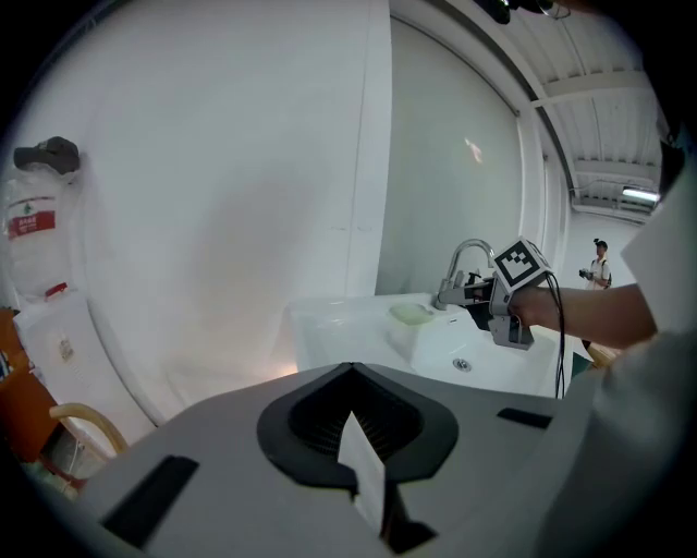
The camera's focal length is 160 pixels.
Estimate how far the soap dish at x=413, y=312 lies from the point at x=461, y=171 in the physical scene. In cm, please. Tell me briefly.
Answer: Roughly 78.6 cm in a straight line.
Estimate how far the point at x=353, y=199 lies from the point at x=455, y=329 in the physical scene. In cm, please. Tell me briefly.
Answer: Roughly 54.3 cm in a straight line.
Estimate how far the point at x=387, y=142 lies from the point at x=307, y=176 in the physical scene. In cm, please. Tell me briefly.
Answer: Roughly 25.7 cm in a straight line.
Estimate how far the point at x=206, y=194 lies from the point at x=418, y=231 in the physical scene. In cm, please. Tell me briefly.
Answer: Roughly 74.0 cm in a straight line.
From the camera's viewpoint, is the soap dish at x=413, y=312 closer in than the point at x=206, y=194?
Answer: No.
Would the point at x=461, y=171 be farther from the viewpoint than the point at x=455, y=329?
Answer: Yes.
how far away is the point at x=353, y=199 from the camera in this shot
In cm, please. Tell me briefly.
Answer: Estimated at 40.7 cm.
